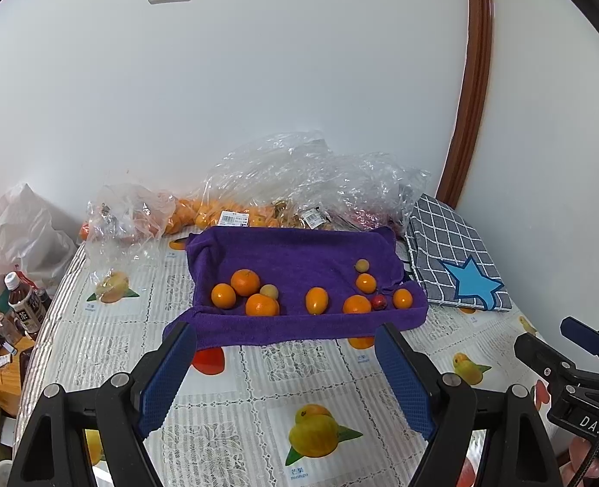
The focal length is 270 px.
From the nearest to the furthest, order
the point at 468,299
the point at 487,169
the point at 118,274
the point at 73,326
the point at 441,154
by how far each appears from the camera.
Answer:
1. the point at 73,326
2. the point at 118,274
3. the point at 468,299
4. the point at 487,169
5. the point at 441,154

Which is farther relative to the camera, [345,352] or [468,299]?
[468,299]

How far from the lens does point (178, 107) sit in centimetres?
45.6

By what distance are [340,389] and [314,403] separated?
0.04 metres

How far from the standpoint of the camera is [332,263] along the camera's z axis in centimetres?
46.3

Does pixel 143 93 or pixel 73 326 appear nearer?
pixel 73 326

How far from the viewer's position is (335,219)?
1.758 ft

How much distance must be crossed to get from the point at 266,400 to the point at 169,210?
37.6cm

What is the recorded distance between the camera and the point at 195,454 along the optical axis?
17.9 cm

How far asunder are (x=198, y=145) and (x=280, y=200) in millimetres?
217

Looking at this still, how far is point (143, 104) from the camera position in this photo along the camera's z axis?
0.42 meters

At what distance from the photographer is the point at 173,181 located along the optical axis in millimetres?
535

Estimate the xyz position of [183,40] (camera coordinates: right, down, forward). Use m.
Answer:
(-0.224, -0.412, 0.378)

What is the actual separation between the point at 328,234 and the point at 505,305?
403 mm

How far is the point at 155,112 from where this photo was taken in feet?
1.45

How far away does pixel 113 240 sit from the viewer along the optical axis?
0.36 meters

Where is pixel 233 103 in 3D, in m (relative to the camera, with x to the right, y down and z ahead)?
(-0.135, -0.295, 0.489)

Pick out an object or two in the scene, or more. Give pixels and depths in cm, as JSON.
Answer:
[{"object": "blue star", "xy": [455, 270], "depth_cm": 48.1}, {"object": "purple towel", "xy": [302, 252], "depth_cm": 48.5}, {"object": "small red fruit", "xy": [378, 301], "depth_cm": 37.3}]
